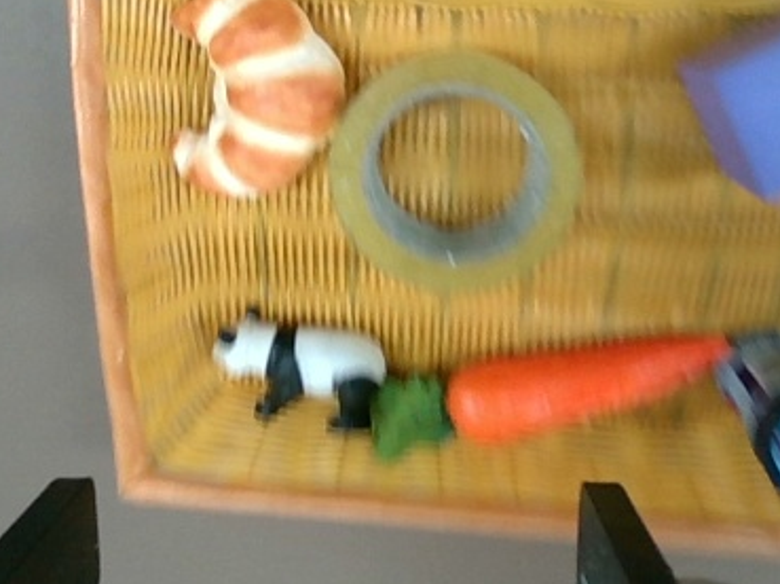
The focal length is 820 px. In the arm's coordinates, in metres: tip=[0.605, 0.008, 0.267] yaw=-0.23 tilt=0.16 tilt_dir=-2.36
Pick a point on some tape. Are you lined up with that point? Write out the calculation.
Tape: at (440, 259)
Spot straight below the gripper: (407, 247)
Offset right in the image ≈ 0.015 m
Offset up in the image ≈ -0.006 m
Image right, in the arm's axes = (cos(yaw), sin(yaw)) = (cos(-0.23), sin(-0.23)) = (0.974, -0.228)
Image up, in the arm's axes = (-sin(yaw), cos(yaw)) = (0.228, 0.974)
Move = offset right × image right + offset up × image up = 0.015 × (0.974, -0.228) + (-0.006) × (0.228, 0.974) = (0.013, -0.009) m
Target = tip + move = (0.605, 0.008) + (0.013, -0.009) = (0.618, -0.001) m
Length of the move = √(0.013² + (-0.009)²) = 0.016 m
Lined up (within 0.02 m)? 0.016 < 0.02, so yes
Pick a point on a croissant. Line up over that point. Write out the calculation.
Croissant: at (277, 73)
Spot straight below the gripper: (407, 247)
Offset right in the image ≈ -0.056 m
Offset up in the image ≈ 0.081 m
Image right, in the arm's axes = (cos(yaw), sin(yaw)) = (cos(-0.23), sin(-0.23)) = (0.974, -0.228)
Image up, in the arm's axes = (-sin(yaw), cos(yaw)) = (0.228, 0.974)
Move = offset right × image right + offset up × image up = -0.056 × (0.974, -0.228) + 0.081 × (0.228, 0.974) = (-0.036, 0.092) m
Target = tip + move = (0.605, 0.008) + (-0.036, 0.092) = (0.569, 0.100) m
Length of the move = √((-0.036)² + 0.092²) = 0.099 m
Lined up to begin with (within 0.02 m)? 0.099 ≥ 0.02, so no
